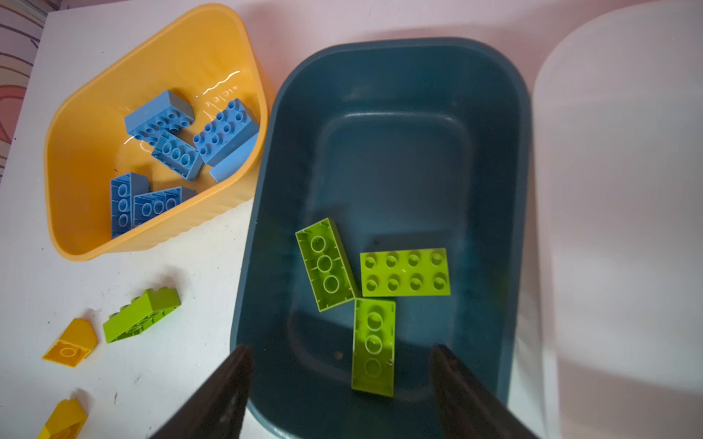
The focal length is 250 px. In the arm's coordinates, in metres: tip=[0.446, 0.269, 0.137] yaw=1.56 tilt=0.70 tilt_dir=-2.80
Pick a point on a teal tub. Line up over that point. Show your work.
Teal tub: at (494, 190)
Spot straight below the gripper: (372, 311)
Error right in the image ≈ 0.085 m
Error up in the image ≈ 0.077 m
Image right, in the arm's axes = (cos(yaw), sin(yaw)) = (cos(1.56), sin(1.56)) = (0.011, 1.000)
Image up, in the arm's axes = (-sin(yaw), cos(yaw)) = (-1.000, 0.011)
Move = error right · image right + error up · image up = 0.085 · (0.011, 1.000) + 0.077 · (-1.000, 0.011) = (-0.076, 0.086) m
New position = tip + move = (0.446, 0.269) + (-0.076, 0.086) = (0.370, 0.355) m
Distance to move = √((-0.076)² + 0.086²) = 0.115 m
Already lined up (within 0.02 m)? 0.115 ≥ 0.02, so no
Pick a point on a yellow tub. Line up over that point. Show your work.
Yellow tub: at (83, 159)
Spot straight below the gripper: (372, 311)
Error right in the image ≈ -0.313 m
Error up in the image ≈ 0.145 m
Image right, in the arm's axes = (cos(yaw), sin(yaw)) = (cos(1.56), sin(1.56)) = (0.011, 1.000)
Image up, in the arm's axes = (-sin(yaw), cos(yaw)) = (-1.000, 0.011)
Move = error right · image right + error up · image up = -0.313 · (0.011, 1.000) + 0.145 · (-1.000, 0.011) = (-0.148, -0.311) m
New position = tip + move = (0.446, 0.269) + (-0.148, -0.311) = (0.298, -0.042) m
Distance to move = √((-0.148)² + (-0.311)²) = 0.344 m
Already lined up (within 0.02 m)? 0.344 ≥ 0.02, so no
